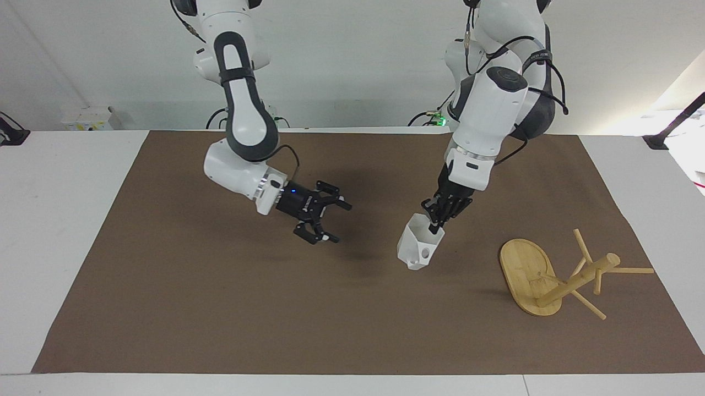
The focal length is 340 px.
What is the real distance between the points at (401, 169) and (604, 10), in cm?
129.5
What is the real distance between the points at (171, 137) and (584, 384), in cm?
140.8
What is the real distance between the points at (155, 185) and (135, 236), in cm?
18.8
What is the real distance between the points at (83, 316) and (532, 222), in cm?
124.6
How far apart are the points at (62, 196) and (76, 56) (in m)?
0.976
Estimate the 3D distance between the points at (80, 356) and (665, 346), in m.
1.397
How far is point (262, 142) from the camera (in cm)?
64.9
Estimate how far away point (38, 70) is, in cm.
166.2
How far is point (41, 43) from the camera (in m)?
1.551
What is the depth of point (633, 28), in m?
1.609
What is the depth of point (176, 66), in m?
1.682
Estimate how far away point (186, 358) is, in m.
0.791
